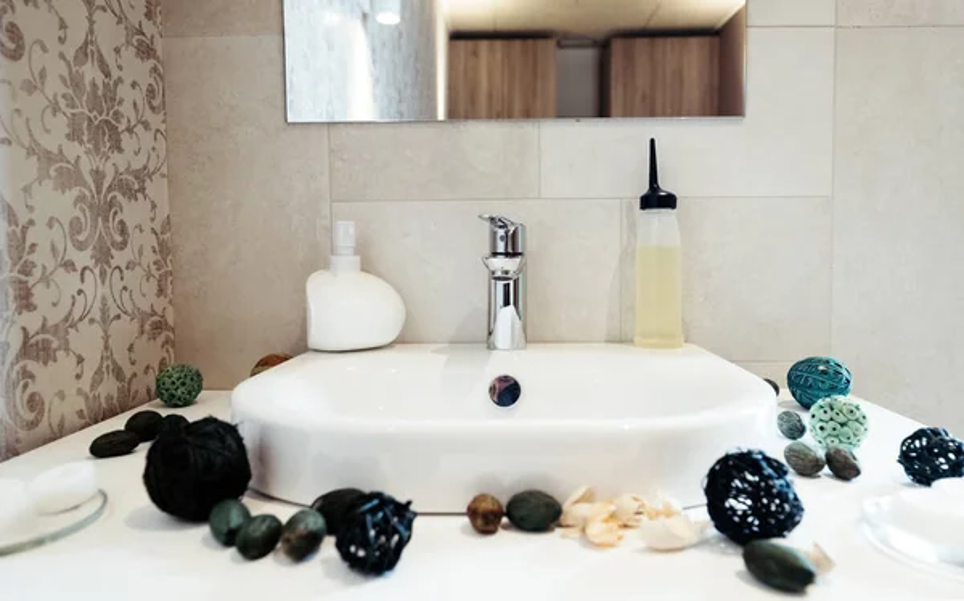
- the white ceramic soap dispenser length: 5 inches
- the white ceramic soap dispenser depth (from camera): 34 inches
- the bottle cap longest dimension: 3 inches
